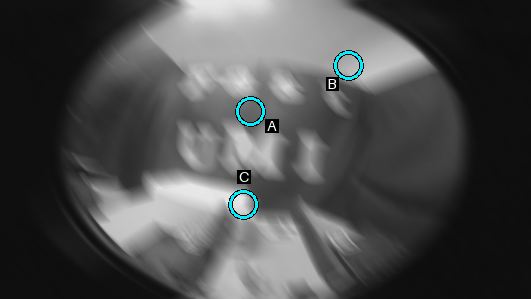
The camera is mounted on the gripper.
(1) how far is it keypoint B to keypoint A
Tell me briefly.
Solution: Close to 166.4 centimetres.
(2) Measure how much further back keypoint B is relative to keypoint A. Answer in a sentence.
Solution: It's 32.6 centimetres farther away.
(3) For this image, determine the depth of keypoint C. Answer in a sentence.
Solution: The camera is 46.2 centimetres from keypoint C.
